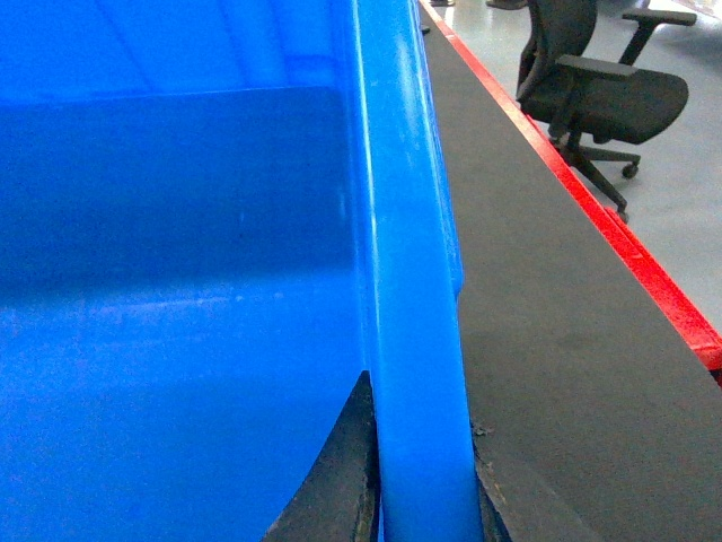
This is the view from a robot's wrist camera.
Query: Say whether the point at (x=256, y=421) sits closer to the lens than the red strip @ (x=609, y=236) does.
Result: yep
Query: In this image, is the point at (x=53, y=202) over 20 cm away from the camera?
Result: yep
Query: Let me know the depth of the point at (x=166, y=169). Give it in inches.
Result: roughly 10.5 in
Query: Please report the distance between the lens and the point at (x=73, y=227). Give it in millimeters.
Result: roughly 268 mm
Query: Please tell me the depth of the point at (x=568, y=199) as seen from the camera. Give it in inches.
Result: roughly 24.0 in
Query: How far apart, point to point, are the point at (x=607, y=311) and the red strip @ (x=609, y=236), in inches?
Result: roughly 5.5 in
